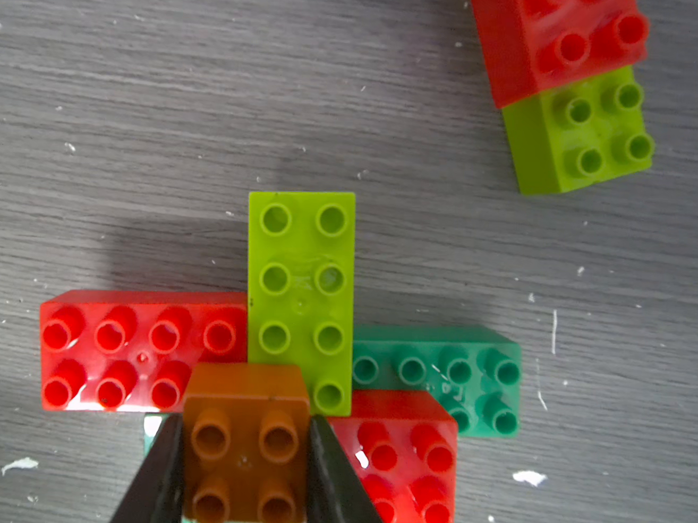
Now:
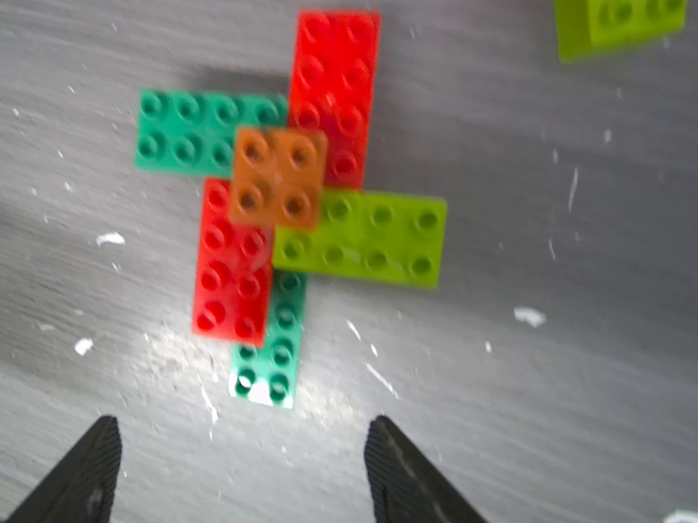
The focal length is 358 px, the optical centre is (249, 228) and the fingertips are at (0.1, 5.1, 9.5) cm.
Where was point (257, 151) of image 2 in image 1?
[214, 438]
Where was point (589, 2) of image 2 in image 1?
[552, 148]
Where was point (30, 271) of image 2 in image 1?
out of view
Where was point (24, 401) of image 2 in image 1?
out of view
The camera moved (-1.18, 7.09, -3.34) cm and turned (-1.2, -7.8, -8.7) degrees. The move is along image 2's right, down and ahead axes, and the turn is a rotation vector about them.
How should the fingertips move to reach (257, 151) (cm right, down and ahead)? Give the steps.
Match in image 1: (214, 438)
Lens distortion: small
Without the rotation = (214, 438) rotated by (1.2, 7.8, 8.7) degrees = (233, 422)
Shift in y = 422 - 151 = 271 px
Pixels from centre = 422 - 228 = 194 px
Depth = (focal length * move down - pixels from centre * move ahead) / shift = (358 * 7.09 - 194 * (-3.34)) / 271 = (2538.22 - (-647.96)) / 271 = 3186.18 / 271 = 11.8 cm
Right of the camera = (x - centre x) * depth / focal length = (257 - 249) * 11.8 / 358 = 0.3 cm
Down from the camera = (y - centre y) * depth / focal length = (151 - 228) * 11.8 / 358 = -2.5 cm
Offset = (right, down, depth) - fingertips = (0.3, -2.5, 11.8) - (0.1, 5.1, 9.5) = (0.2, -7.6, 2.3) cm
If I closed now, would that point be between the fingertips? no
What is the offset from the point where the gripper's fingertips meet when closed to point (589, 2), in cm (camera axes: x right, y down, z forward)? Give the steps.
Match in image 1: (552, 148)
Lens distortion: small
Without the rotation = (552, 148) rotated by (1.2, 7.8, 8.7) degrees = (660, 186)
Shift in y = 186 - 2 = 184 px
Pixels from centre = 186 - 228 = -42 px
Depth = (focal length * move down - pixels from centre * move ahead) / shift = (358 * 7.09 - (-42) * (-3.34)) / 184 = (2538.22 - 140.28) / 184 = 2397.94 / 184 = 13.0 cm
Right of the camera: about 12.4 cm
Down from the camera: about -7.7 cm
Offset = (right, down, depth) - fingertips = (12.4, -7.7, 13.0) - (0.1, 5.1, 9.5) = (12.3, -12.8, 3.5) cm
If I closed now, would that point be between the fingertips? no
